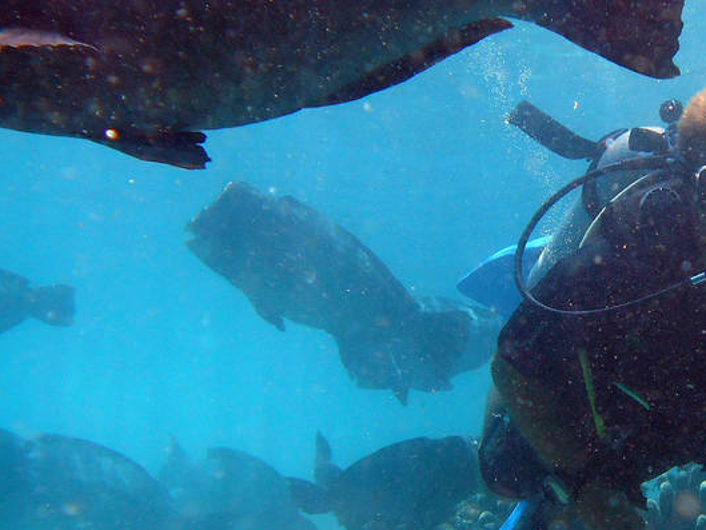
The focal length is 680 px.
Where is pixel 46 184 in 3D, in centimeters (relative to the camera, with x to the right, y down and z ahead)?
(-1632, -448, 4073)

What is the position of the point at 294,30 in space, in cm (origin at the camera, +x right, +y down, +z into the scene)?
(-12, -51, 150)

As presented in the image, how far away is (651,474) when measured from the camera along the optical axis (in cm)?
291

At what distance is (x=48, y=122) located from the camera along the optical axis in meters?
1.58

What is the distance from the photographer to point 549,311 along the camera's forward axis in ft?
8.86

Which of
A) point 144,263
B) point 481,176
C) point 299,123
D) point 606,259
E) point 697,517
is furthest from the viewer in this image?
point 144,263

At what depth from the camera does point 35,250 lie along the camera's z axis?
6179cm

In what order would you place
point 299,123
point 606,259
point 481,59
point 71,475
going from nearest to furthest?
1. point 606,259
2. point 71,475
3. point 481,59
4. point 299,123

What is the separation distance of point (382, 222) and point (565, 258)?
160 ft

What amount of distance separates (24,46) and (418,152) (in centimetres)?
3383

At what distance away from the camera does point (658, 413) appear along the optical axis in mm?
2775

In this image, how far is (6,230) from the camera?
5499 cm

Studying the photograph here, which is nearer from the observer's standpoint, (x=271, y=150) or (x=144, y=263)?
(x=271, y=150)

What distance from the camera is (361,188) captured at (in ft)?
138

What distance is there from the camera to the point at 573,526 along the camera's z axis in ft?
18.6

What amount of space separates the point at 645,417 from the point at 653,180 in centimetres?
107

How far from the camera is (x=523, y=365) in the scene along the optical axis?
269 centimetres

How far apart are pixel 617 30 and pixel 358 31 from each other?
23.6 inches

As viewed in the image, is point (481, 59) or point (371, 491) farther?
point (481, 59)

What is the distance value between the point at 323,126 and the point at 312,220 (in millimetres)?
20671

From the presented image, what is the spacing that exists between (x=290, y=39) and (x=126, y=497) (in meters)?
12.2

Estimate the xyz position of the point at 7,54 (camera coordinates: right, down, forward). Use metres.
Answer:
(-0.65, -0.41, 1.43)

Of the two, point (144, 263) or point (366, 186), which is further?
point (144, 263)
